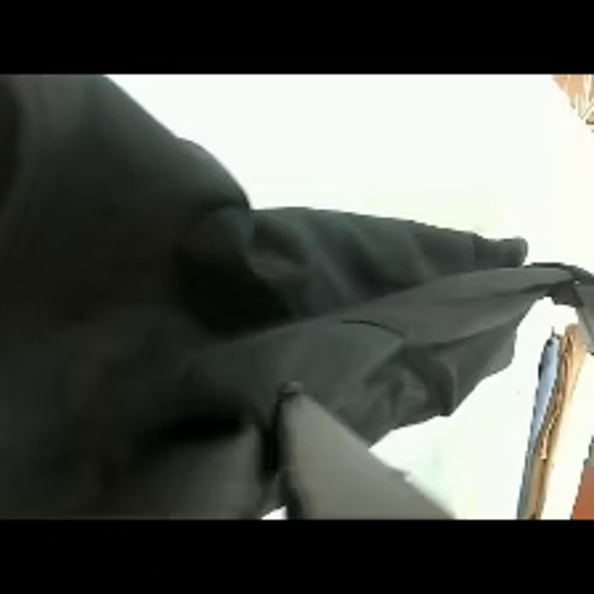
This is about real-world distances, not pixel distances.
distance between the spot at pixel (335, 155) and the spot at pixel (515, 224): 379 millimetres
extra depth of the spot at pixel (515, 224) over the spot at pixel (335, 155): 313 millimetres
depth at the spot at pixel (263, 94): 282 millimetres
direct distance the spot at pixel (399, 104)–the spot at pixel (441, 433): 326 millimetres
